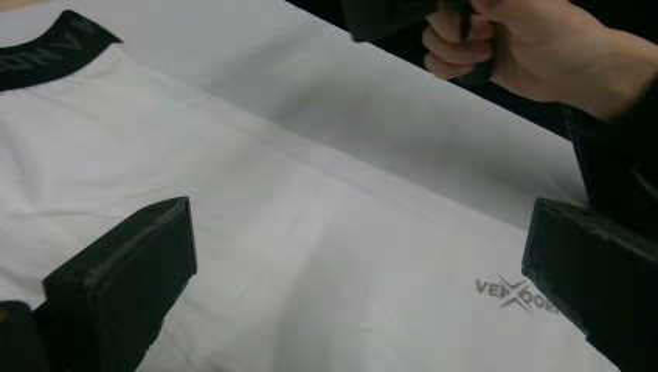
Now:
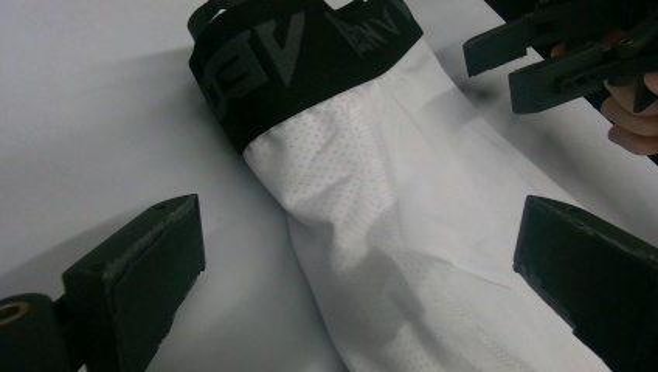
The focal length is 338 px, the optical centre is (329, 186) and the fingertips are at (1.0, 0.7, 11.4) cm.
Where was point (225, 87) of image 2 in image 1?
out of view
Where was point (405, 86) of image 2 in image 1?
[86, 88]
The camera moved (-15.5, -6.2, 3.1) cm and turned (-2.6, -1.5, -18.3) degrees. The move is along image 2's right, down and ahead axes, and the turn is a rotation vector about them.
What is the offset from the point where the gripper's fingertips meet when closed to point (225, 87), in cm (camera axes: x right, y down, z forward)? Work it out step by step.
Same point in image 1: out of view, so can't triangulate
Depth by eye ≈ 10.0 cm
Right of the camera = (x − centre x) × depth ÷ focal length = (225 − 329) × 10.0 ÷ 338 = -3.1 cm
Down from the camera = (y − centre y) × depth ÷ focal length = (87 − 186) × 10.0 ÷ 338 = -2.9 cm
Offset = (right, down, depth) − fingertips = (-3.1, -2.9, 10.0) − (1.0, 0.7, 11.4) = (-4.1, -3.6, -1.4) cm
Would closing now pinch that exact spot? no
